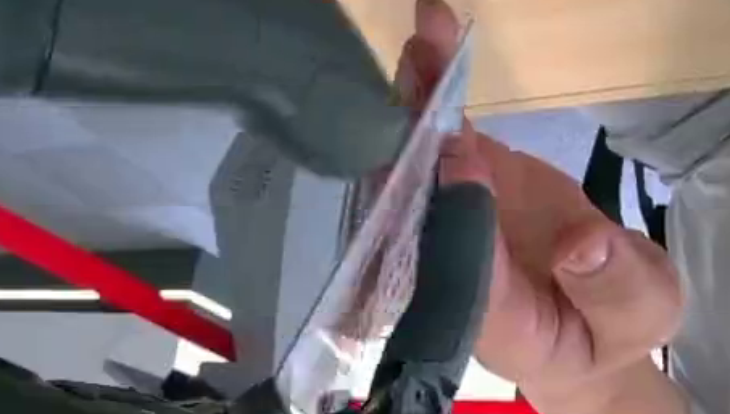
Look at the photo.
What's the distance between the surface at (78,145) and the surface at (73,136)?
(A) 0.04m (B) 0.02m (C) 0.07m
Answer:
C
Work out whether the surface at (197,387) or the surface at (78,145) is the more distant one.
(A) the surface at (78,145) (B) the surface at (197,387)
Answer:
A
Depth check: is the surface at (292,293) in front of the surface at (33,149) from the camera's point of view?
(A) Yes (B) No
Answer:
A
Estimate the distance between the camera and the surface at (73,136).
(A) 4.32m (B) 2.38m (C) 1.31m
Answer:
B
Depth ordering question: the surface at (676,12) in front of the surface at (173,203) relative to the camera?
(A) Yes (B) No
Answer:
A
